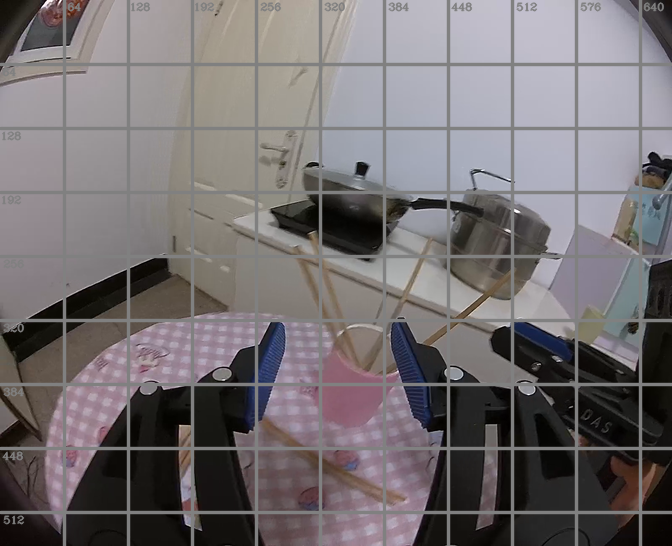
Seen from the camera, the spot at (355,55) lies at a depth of 782 mm.
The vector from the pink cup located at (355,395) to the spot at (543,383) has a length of 186 mm.
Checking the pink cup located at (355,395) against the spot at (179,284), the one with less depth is the pink cup located at (355,395).
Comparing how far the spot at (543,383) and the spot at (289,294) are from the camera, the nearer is the spot at (543,383).
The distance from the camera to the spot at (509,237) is 505 mm.
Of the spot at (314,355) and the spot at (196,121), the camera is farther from the spot at (196,121).
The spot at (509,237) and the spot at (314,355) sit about 491 mm from each other.
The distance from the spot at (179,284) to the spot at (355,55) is 1620 mm.
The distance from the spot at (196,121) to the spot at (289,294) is 1192 mm.
